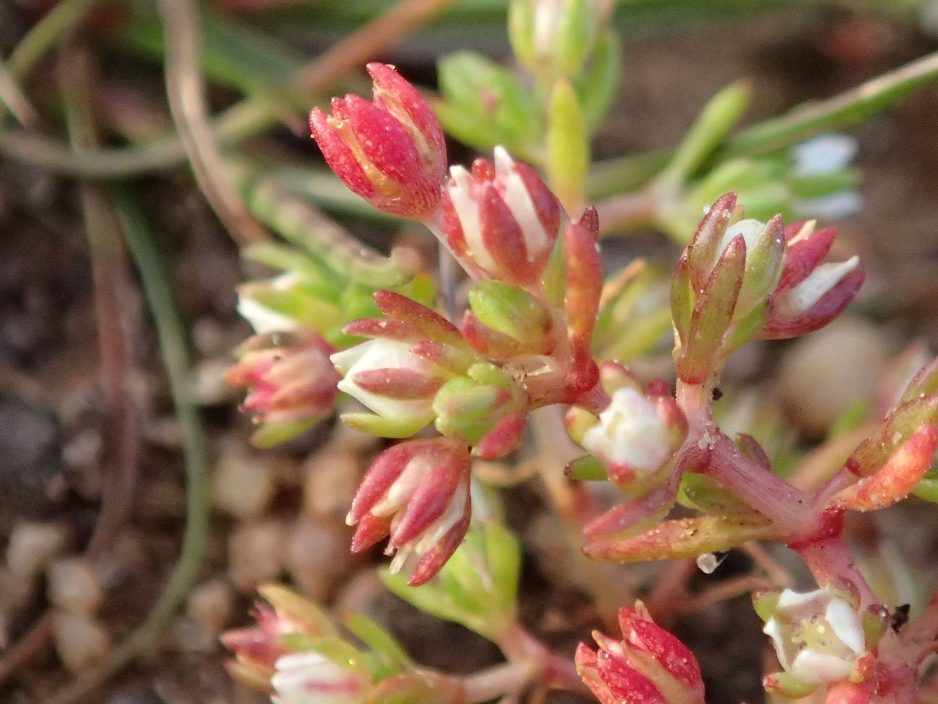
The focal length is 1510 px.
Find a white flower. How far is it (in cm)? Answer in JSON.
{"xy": [511, 199], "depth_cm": 4.1}
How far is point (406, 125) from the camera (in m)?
0.043
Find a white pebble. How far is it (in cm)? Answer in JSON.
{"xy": [79, 641], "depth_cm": 5.7}
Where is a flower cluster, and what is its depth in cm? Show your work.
Location: (487, 338)
Edges: (412, 86), (445, 560)
Size in the image = √((445 - 412)² + (560 - 86)²) = 475 px
True size ≈ 1.3 cm
Depth = focal length · true size / size in the image = 1510 · 1.3 / 475 = 4.1 cm
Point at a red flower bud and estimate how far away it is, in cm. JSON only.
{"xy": [385, 145], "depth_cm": 4.3}
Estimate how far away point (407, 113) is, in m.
0.043
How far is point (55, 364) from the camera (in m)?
0.064
